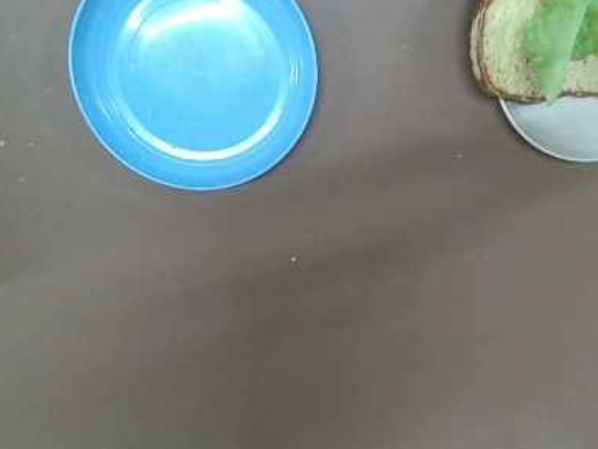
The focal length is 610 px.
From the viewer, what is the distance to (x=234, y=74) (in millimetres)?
526

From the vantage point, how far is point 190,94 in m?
0.529

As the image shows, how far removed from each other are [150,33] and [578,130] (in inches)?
15.41

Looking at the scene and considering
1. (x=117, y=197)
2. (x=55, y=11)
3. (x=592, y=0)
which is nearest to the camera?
(x=592, y=0)

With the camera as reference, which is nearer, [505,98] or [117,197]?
[505,98]

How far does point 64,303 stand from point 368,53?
1.190 feet

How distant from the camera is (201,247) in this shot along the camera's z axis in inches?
22.66

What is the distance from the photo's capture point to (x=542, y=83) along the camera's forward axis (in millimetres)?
452

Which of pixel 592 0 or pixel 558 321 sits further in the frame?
pixel 558 321

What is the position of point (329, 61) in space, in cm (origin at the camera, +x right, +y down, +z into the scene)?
(2.7, -14.2, 53.2)

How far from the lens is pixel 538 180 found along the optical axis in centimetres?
56.9

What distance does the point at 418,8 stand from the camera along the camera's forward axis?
0.522 m

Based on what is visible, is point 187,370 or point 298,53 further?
point 187,370

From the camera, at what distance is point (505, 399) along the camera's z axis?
2.090ft

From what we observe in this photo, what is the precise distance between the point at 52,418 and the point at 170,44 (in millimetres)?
384

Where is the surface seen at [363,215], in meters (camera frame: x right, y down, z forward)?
(0.062, -0.008, 0.573)

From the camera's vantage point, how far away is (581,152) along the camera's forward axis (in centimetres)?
54.5

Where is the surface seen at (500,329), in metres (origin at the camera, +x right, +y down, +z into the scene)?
(0.212, 0.110, 0.614)

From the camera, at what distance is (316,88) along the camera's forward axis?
0.528 m

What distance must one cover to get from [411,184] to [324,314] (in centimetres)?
15.4

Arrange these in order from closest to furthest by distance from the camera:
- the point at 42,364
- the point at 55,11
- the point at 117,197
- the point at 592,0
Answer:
the point at 592,0 → the point at 55,11 → the point at 117,197 → the point at 42,364

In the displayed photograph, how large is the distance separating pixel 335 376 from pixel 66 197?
31.0 cm

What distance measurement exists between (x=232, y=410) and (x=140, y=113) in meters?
0.309
